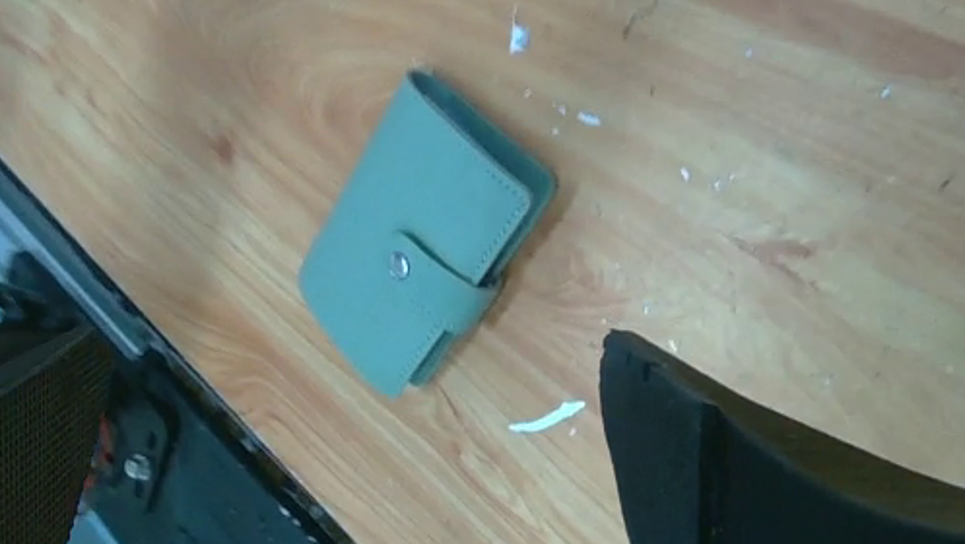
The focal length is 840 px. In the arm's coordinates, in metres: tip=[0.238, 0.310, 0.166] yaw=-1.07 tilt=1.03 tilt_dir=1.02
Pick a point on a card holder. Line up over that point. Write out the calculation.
Card holder: pixel (447, 193)
Where the gripper would land: (676, 292)
Offset right in the image ≈ -0.074 m
Offset up in the image ≈ 0.033 m
Image right, in the arm's axes = (cos(yaw), sin(yaw)) = (cos(-1.07), sin(-1.07)) = (0.480, -0.877)
Image up, in the arm's axes = (-sin(yaw), cos(yaw)) = (0.877, 0.480)
Move = offset right × image right + offset up × image up = -0.074 × (0.480, -0.877) + 0.033 × (0.877, 0.480) = (-0.007, 0.081) m
Goal = tip + move = (0.238, 0.310) + (-0.007, 0.081) = (0.231, 0.391) m
Length of the move = √((-0.007)² + 0.081²) = 0.081 m
Already lined up (within 0.02 m)? 0.081 ≥ 0.02, so no
